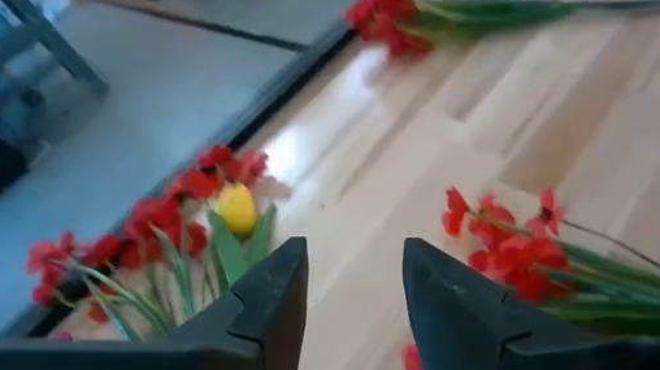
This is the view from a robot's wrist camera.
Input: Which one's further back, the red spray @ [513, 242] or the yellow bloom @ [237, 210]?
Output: the yellow bloom
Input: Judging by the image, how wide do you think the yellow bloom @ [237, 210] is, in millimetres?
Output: 42 millimetres
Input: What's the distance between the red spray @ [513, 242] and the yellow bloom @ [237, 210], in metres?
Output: 0.204 metres
